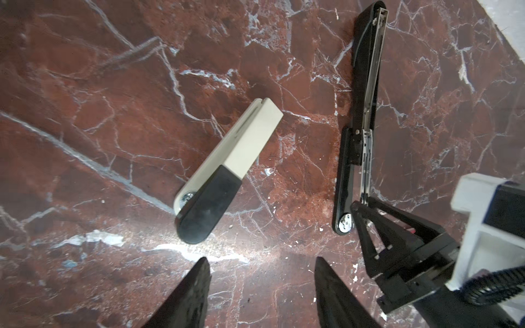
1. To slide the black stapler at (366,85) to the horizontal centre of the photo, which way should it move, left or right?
Left.
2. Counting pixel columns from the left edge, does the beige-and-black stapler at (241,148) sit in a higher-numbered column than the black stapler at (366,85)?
No.
